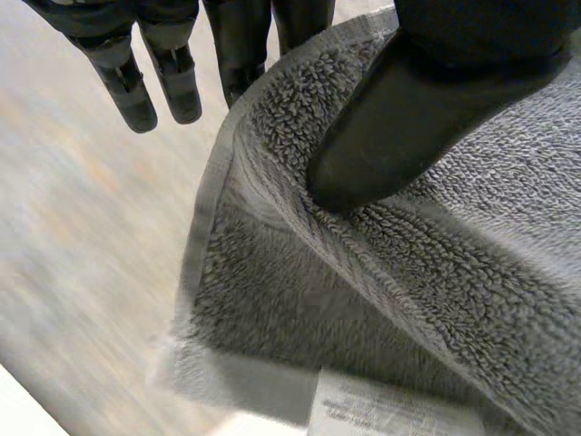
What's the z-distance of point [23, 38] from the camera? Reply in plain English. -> I'd say 50.1 centimeters.
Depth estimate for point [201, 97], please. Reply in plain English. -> Roughly 56.2 centimeters from the viewpoint.
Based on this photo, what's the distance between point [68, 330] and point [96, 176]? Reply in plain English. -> I'd say 23.4 centimeters.
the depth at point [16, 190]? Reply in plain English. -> 50.6 centimeters from the camera.
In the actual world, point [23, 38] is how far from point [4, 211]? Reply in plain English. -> Best guess: 24.6 centimeters.
